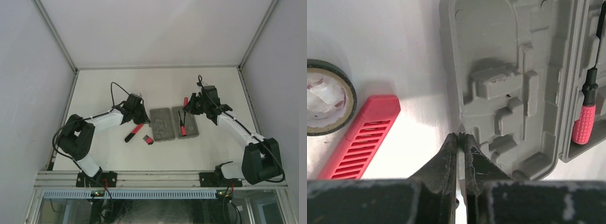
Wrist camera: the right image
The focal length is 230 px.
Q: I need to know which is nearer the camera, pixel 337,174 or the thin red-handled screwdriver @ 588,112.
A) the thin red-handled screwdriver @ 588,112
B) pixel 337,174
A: B
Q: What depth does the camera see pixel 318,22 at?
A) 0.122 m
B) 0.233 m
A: A
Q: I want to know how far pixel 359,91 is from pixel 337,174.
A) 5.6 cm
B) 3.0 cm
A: A
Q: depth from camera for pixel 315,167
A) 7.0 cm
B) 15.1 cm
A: B
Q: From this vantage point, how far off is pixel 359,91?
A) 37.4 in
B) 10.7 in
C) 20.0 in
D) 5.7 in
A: D
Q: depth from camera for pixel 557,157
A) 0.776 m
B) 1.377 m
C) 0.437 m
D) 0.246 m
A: D
